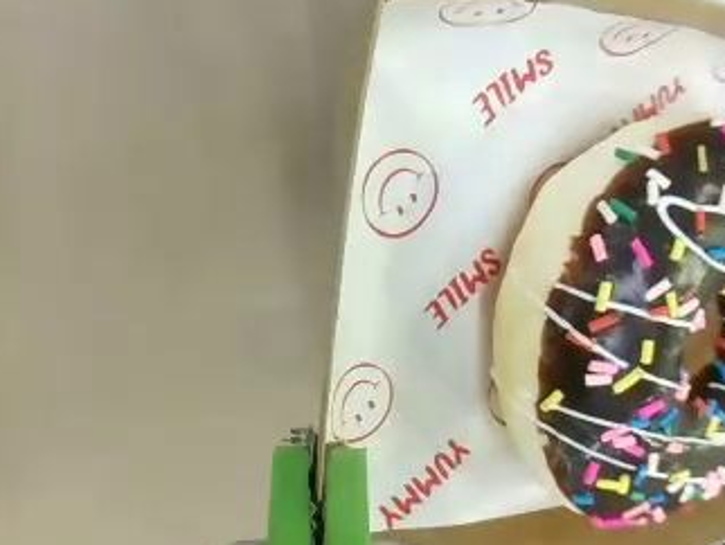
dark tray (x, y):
Not in the image
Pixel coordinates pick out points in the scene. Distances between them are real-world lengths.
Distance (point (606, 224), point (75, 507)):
365 mm
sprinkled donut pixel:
(678, 318)
